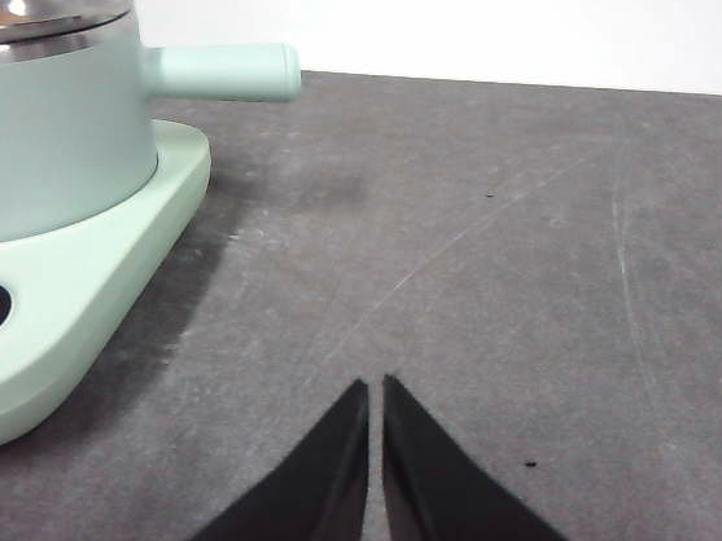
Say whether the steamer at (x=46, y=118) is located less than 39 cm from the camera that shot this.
Yes
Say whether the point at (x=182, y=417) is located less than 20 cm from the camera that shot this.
No
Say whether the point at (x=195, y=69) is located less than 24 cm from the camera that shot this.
No
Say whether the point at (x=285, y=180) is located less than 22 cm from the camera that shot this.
No
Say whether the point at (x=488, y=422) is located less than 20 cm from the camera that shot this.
No
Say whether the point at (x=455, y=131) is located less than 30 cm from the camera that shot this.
No
